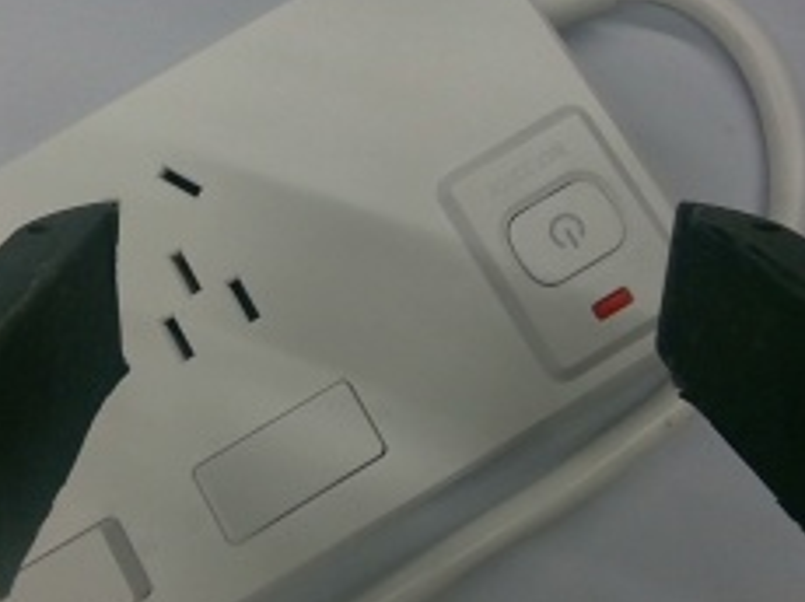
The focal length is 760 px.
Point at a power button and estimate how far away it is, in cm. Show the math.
Pixel: (565, 229)
Edges: (520, 258), (610, 204)
Apparent size = sqrt((610 - 520)^2 + (258 - 204)^2) = 105 px
Physical size: about 1.7 cm
Distance from the camera = focal length * physical size / apparent size = 760 * 1.7 / 105 = 12.3 cm
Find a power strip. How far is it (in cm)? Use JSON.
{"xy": [397, 218], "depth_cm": 12.8}
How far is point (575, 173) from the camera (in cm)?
12.6
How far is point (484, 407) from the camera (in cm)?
12.2
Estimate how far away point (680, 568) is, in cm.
13.9
